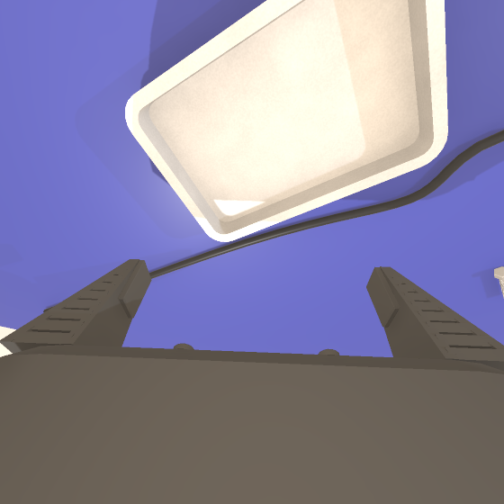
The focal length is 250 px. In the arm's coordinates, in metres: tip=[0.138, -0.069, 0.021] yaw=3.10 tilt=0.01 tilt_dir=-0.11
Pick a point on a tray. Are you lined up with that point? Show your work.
Tray: pixel (297, 109)
Spot straight below the gripper: (259, 228)
Offset right in the image ≈ 0.014 m
Offset up in the image ≈ 0.056 m
Image right, in the arm's axes = (cos(yaw), sin(yaw)) = (cos(3.10), sin(3.10)) = (-0.999, 0.042)
Image up, in the arm's axes = (-sin(yaw), cos(yaw)) = (-0.042, -0.999)
Move = offset right × image right + offset up × image up = 0.014 × (-0.999, 0.042) + 0.056 × (-0.042, -0.999) = (-0.016, -0.055) m
Goal = tip + move = (0.138, -0.069) + (-0.016, -0.055) = (0.122, -0.124) m
Distance to move = √((-0.016)² + (-0.055)²) = 0.057 m
Lined up (within 0.02 m)? 0.057 ≥ 0.02, so no
